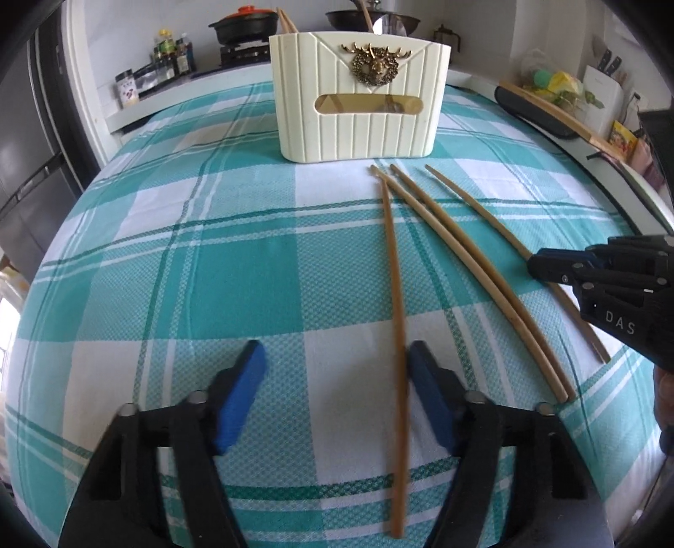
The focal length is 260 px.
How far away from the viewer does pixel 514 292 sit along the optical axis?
141mm

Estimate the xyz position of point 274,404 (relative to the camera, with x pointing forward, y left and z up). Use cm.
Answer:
(10.6, 2.7, -5.7)

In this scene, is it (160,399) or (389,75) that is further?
(389,75)

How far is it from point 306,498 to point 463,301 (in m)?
0.130

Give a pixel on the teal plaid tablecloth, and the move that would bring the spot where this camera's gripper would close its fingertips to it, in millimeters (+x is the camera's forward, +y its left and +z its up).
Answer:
[236, 269], offset (21, 60, 40)

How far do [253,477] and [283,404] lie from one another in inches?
1.53

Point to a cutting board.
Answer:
[550,109]

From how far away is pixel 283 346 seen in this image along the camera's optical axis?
0.406ft

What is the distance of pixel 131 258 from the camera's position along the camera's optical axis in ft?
0.521

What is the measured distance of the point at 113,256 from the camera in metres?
0.161

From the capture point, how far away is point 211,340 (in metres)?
0.124

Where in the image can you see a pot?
(244,25)

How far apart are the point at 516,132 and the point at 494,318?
448 mm

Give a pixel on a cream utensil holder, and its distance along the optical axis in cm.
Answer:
(358, 122), 19.8 cm

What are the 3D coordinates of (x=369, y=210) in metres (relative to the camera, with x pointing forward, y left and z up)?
(0.183, -0.025, 0.049)

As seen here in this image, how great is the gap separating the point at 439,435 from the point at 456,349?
60 mm

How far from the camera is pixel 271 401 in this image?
10.7cm

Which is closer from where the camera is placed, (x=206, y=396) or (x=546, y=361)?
(x=206, y=396)

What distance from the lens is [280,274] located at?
0.493 feet

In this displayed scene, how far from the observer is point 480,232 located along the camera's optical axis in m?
0.173

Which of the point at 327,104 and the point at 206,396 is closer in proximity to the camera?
the point at 206,396
